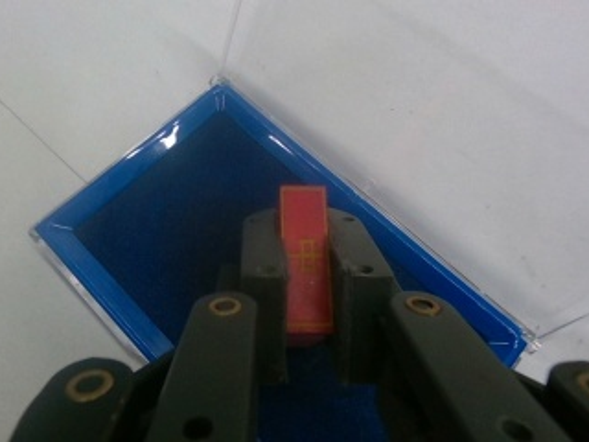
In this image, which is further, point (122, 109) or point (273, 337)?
point (122, 109)

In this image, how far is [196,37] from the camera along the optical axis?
0.175 metres

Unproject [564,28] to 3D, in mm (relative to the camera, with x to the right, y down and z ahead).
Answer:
(126, -91, 198)

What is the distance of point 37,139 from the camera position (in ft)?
0.487

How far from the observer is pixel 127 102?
0.521 feet

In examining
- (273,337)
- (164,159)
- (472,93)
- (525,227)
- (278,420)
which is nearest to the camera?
(273,337)

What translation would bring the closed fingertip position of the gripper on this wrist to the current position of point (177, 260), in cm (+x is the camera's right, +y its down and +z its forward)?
(-3.6, 0.4, 0.9)

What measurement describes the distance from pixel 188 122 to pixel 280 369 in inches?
3.72

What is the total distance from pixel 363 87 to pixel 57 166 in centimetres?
12.8

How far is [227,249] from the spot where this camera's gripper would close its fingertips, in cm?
2.4

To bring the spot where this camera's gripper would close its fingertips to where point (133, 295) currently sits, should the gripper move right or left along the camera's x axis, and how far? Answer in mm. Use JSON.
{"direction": "left", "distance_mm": 48}

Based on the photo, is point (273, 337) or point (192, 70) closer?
point (273, 337)

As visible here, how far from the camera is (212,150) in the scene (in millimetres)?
137

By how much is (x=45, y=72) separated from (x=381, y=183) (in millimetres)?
147

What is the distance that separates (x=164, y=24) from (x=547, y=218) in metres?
0.179

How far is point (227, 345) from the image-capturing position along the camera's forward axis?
2.37 inches

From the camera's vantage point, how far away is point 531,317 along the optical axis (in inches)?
5.64

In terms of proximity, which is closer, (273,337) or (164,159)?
(273,337)

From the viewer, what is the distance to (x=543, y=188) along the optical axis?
163mm

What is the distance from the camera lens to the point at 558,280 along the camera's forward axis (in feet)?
0.490

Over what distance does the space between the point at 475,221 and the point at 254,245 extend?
0.334ft

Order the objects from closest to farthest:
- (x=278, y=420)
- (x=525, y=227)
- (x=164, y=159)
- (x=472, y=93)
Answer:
1. (x=278, y=420)
2. (x=164, y=159)
3. (x=525, y=227)
4. (x=472, y=93)

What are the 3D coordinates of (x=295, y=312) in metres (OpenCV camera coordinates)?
(0.000, 0.020, 0.087)

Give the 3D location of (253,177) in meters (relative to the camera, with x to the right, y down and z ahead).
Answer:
(-0.014, -0.015, 0.135)

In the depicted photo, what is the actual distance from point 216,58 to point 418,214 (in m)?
0.107

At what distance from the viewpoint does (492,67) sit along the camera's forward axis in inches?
7.29

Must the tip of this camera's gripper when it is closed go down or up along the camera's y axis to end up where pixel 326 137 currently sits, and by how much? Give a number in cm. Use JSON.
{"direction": "up", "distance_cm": 4.2}
